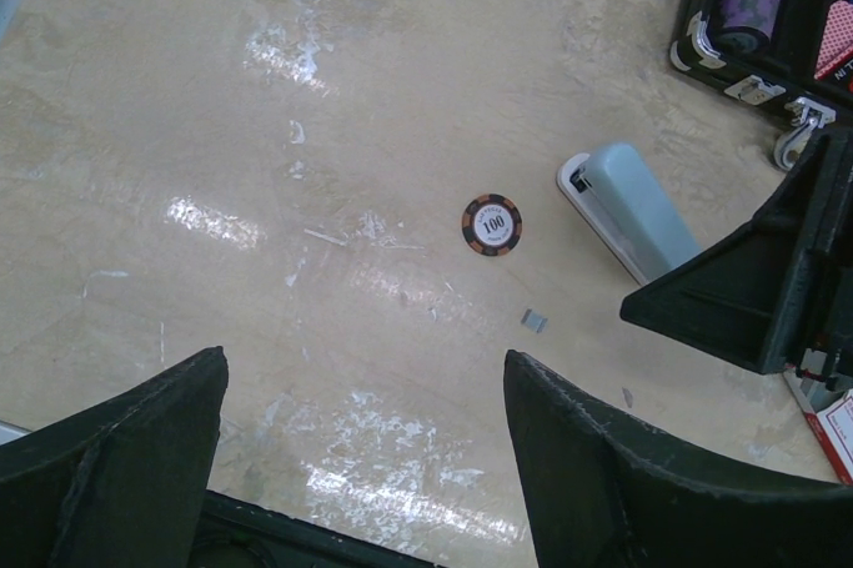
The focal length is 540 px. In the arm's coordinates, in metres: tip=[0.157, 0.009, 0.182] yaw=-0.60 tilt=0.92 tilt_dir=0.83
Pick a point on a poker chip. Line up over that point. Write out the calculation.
Poker chip: pixel (490, 224)
Spot straight below the gripper: (323, 332)
Gap right in the image ≈ 0.103 m
Gap up in the image ≈ 0.068 m
Image right, in the arm's axes = (cos(yaw), sin(yaw)) = (cos(-0.60), sin(-0.60)) = (0.825, -0.565)
Image up, in the arm's axes = (-sin(yaw), cos(yaw)) = (0.565, 0.825)
Move = gap right · image right + gap up · image up = 0.103 · (0.825, -0.565) + 0.068 · (0.565, 0.825) = (0.123, -0.002) m
New position = tip + move = (0.157, 0.009) + (0.123, -0.002) = (0.280, 0.007) m
Length of the move = √(0.123² + (-0.002)²) = 0.123 m
Already lined up (within 0.02 m)? 0.123 ≥ 0.02, so no
